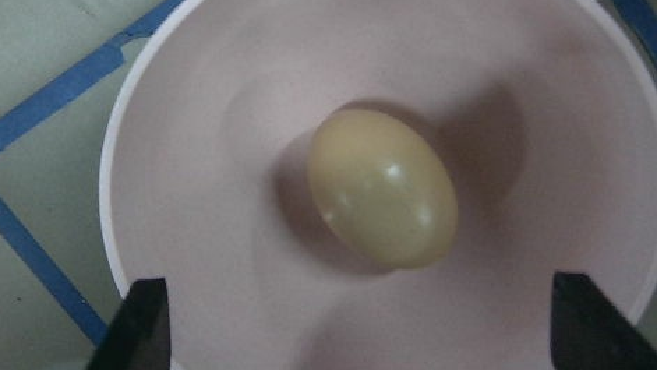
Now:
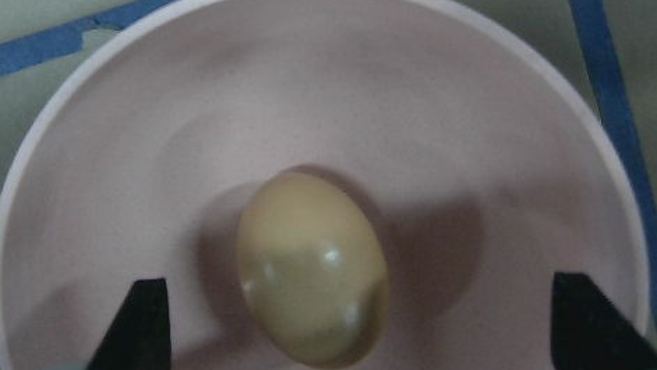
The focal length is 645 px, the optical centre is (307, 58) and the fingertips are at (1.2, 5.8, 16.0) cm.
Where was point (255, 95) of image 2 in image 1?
[285, 55]
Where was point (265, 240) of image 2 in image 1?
[332, 176]
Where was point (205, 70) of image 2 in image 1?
[234, 47]
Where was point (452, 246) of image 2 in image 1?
[498, 133]
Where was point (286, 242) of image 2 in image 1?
[350, 172]
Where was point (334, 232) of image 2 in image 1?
[389, 151]
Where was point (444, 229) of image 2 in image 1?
[486, 121]
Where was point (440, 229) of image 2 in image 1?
[483, 122]
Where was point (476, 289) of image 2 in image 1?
[529, 165]
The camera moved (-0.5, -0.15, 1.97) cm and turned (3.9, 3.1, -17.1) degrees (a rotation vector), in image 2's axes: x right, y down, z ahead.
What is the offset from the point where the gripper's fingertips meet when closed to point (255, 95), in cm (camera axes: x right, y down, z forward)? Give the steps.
Match in image 1: (285, 55)
Lens distortion: small
With the camera's turn undone = (285, 55) rotated by (-3.9, -3.1, 17.1) degrees = (246, 87)
Shift in x = 246 - 255 = -9 px, too small to triangulate
Estimated depth ≈ 20.0 cm
Right of the camera = (x - centre x) · depth / focal length = (255 - 307) · 20.0 / 645 = -1.6 cm
Down from the camera = (y - centre y) · depth / focal length = (95 - 58) · 20.0 / 645 = 1.1 cm
Offset = (right, down, depth) - fingertips = (-1.6, 1.1, 20.0) - (1.2, 5.8, 16.0) = (-2.8, -4.7, 4.0) cm
Between the fingers? no
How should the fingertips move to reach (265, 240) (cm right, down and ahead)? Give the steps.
Match in image 1: (332, 176)
Lens distortion: small
With the camera's turn undone = (332, 176) rotated by (-3.9, -3.1, 17.1) degrees = (255, 218)
Shift in y = 218 - 240 = -22 px
Pixels from centre = 218 - 58 = 160 px
Depth = (focal length · move down - pixels from centre · move ahead) / shift = (645 · (-0.15) - 160 · 1.97) / (-22) = (-96.75 - 315.2) / (-22) = -411.95 / (-22) = 18.7 cm
Right of the camera = (x - centre x) · depth / focal length = (265 - 307) · 18.7 / 645 = -1.2 cm
Down from the camera = (y - centre y) · depth / focal length = (240 - 58) · 18.7 / 645 = 5.3 cm
Offset = (right, down, depth) - fingertips = (-1.2, 5.3, 18.7) - (1.2, 5.8, 16.0) = (-2.4, -0.5, 2.7) cm
Between the fingers? no
